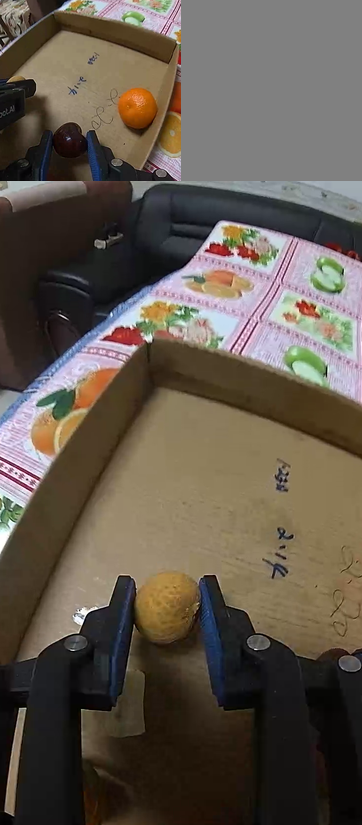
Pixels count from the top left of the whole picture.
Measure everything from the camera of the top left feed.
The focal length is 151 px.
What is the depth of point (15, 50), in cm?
21.1
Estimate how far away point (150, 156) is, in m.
0.117
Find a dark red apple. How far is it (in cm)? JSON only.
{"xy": [69, 143], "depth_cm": 11.1}
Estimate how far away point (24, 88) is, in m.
0.145
